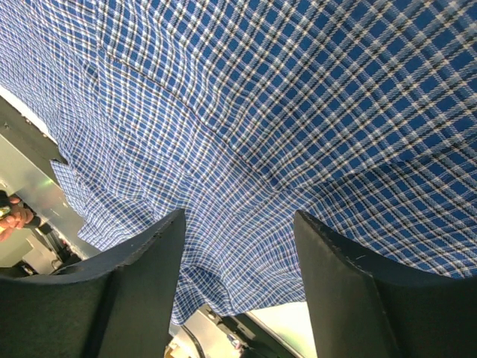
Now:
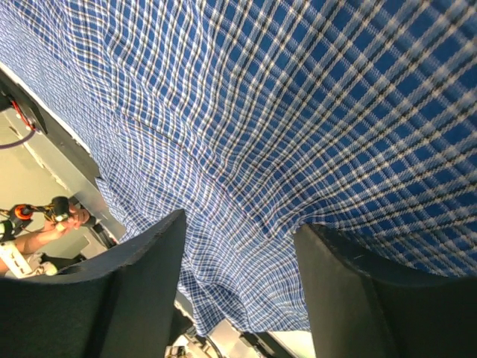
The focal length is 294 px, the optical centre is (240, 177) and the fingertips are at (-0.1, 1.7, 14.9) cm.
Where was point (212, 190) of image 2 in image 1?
[209, 146]
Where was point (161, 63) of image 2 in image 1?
out of view
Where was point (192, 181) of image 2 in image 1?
[184, 139]
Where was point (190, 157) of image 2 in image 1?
[185, 108]
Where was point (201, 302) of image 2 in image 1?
[178, 288]
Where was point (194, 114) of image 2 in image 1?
[203, 42]
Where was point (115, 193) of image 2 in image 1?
[79, 171]
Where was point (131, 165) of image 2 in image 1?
[101, 136]
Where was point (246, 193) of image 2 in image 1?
[251, 144]
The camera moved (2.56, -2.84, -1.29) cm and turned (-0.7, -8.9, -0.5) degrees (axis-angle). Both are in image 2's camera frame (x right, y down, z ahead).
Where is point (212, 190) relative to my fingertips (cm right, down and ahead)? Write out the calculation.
Match in image 1: (209, 146)
Lens distortion: small
Corrected for the turn = (209, 146) rotated by (0.7, 8.9, 0.5) degrees = (255, 142)
Shift in y = 142 - 190 = -48 px
Pixels from centre = 142 - 177 = -35 px
Depth = (focal length × move down - pixels from centre × move ahead) / shift = (294 × (-2.84) - (-35) × (-1.29)) / (-48) = (-834.96 - 45.15) / (-48) = -880.11 / (-48) = 18.3 cm
Right of the camera = (x - centre x) × depth / focal length = (212 - 240) × 18.3 / 294 = -1.7 cm
Down from the camera = (y - centre y) × depth / focal length = (190 - 177) × 18.3 / 294 = 0.8 cm
Offset = (right, down, depth) - fingertips = (-1.7, 0.8, 18.3) - (-0.1, 1.7, 14.9) = (-1.6, -0.9, 3.4) cm
Would the fingertips close on that exact spot? no
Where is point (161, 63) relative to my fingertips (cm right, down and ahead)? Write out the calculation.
Match in image 1: out of view, so can't triangulate
Depth by eye ≈ 13.7 cm
Right of the camera = (x - centre x) × depth / focal length = (161 - 240) × 13.7 / 294 = -3.7 cm
Down from the camera = (y - centre y) × depth / focal length = (63 - 177) × 13.7 / 294 = -5.3 cm
Offset = (right, down, depth) - fingertips = (-3.7, -5.3, 13.7) - (-0.1, 1.7, 14.9) = (-3.6, -7.0, -1.2) cm
Would the fingertips close on that exact spot? no
